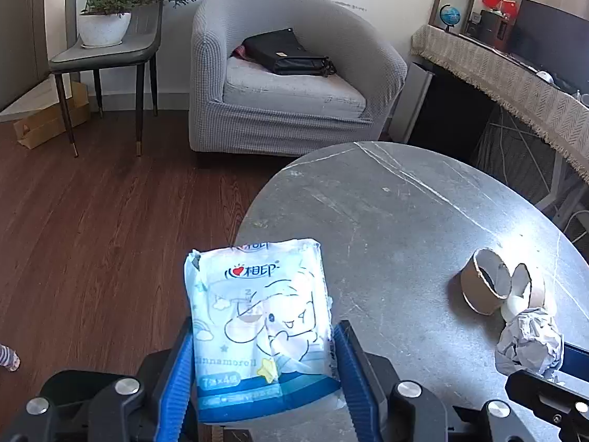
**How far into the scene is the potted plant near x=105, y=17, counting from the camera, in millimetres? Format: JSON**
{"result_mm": 841}

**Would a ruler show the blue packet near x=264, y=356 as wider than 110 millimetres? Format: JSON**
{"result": false}

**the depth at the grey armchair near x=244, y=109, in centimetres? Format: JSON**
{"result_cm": 93.7}

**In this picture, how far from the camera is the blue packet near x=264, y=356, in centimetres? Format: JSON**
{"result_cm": 10.3}

